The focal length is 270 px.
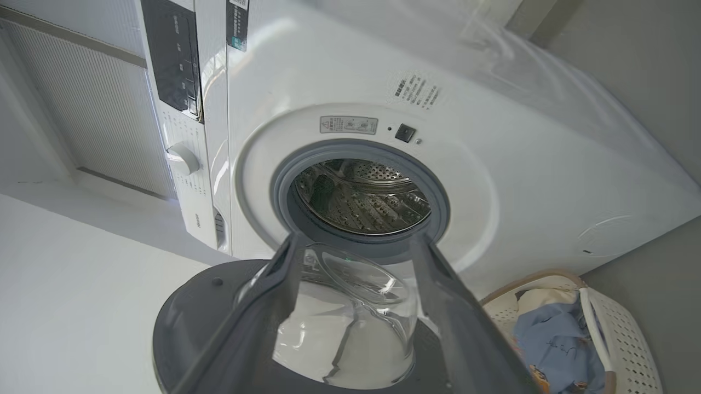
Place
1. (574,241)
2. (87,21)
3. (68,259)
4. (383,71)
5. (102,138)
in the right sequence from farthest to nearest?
(102,138)
(68,259)
(87,21)
(574,241)
(383,71)

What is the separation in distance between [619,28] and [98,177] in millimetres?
3064

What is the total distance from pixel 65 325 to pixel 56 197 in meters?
1.053

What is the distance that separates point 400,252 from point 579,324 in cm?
29.9

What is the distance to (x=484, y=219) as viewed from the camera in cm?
44.1

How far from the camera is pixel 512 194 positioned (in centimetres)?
37.2

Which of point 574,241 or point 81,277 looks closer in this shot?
point 574,241

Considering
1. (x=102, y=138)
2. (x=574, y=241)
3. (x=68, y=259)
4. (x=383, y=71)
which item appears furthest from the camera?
(x=102, y=138)

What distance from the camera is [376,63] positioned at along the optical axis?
28.4 centimetres

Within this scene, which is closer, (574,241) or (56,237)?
(574,241)

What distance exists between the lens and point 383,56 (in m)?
0.277

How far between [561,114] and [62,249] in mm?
2423

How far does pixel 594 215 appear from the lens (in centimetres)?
37.0

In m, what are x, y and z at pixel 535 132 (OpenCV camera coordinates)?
(0.209, -0.069, 0.301)

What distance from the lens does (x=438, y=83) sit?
286mm

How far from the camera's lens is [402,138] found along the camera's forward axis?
1.193 ft

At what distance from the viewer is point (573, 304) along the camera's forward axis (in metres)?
0.419

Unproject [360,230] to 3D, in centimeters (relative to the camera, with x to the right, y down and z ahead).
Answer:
(2.7, 8.1, 61.9)

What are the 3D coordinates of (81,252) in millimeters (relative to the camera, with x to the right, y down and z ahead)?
(-1642, 363, 1631)

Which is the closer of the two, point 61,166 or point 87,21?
point 87,21

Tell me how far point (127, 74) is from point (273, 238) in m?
1.595

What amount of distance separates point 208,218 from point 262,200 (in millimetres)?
167

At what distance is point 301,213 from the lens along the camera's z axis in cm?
56.1
